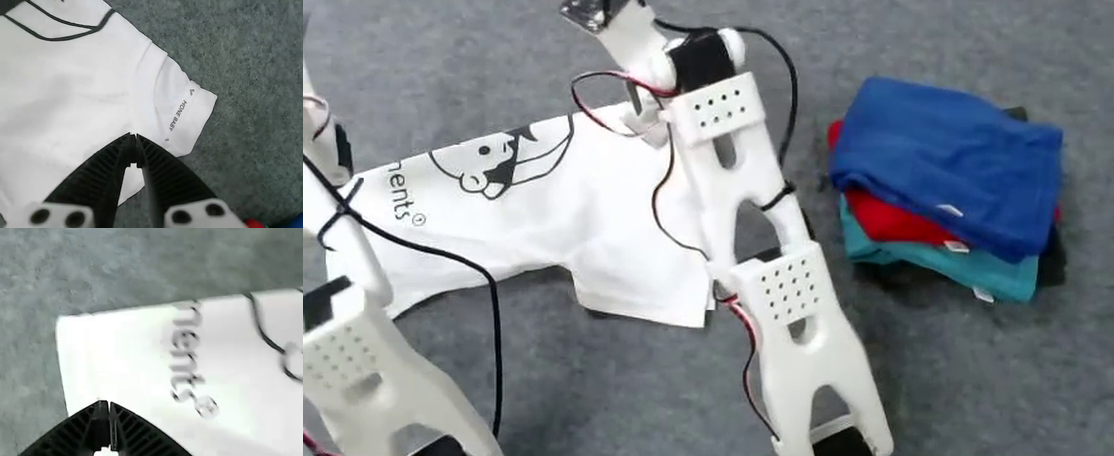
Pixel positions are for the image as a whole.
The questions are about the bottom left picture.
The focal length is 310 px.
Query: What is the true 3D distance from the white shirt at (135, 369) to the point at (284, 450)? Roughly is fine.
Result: Best guess: 98 millimetres.
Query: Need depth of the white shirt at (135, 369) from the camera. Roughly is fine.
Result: Estimated at 177 millimetres.
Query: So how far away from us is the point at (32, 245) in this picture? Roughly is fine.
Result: The camera is 178 millimetres from the point at (32, 245).
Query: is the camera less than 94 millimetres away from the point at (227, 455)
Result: No.
